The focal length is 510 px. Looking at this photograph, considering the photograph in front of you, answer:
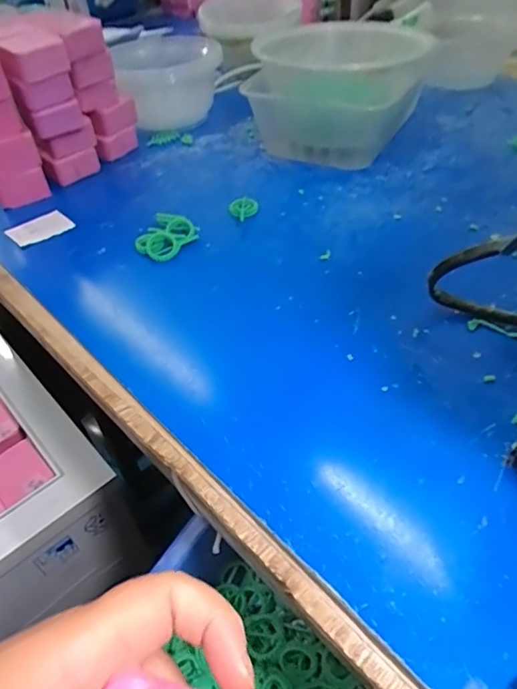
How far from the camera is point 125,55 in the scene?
1.826 ft

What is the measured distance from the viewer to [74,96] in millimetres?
463

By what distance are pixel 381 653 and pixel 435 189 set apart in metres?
0.376

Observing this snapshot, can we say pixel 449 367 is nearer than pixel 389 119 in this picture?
Yes

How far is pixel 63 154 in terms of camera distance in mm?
480

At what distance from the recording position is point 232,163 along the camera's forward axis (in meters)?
0.513

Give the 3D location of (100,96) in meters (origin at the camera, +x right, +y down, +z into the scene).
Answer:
(-0.155, -0.243, 0.496)

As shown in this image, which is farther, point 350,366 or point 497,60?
point 497,60

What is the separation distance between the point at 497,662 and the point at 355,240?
0.955 ft

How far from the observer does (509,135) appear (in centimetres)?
51.2

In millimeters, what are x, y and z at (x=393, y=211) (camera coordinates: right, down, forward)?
(114, -112, 426)

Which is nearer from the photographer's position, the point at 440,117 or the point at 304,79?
the point at 304,79

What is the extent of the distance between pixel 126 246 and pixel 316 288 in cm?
16.3

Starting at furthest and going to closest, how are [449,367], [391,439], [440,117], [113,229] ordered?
[440,117], [113,229], [449,367], [391,439]

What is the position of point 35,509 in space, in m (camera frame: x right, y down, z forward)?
(-0.187, 0.138, 0.425)

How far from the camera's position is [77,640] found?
0.148 metres

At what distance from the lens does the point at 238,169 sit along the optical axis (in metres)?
0.502

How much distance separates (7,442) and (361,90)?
0.459 m

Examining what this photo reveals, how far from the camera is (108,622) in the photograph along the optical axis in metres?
0.154

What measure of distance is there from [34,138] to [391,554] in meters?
0.447

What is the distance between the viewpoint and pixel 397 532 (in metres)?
0.230

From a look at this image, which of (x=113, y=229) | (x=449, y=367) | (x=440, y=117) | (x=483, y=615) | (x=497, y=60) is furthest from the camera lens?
(x=497, y=60)

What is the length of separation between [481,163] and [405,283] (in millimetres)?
207
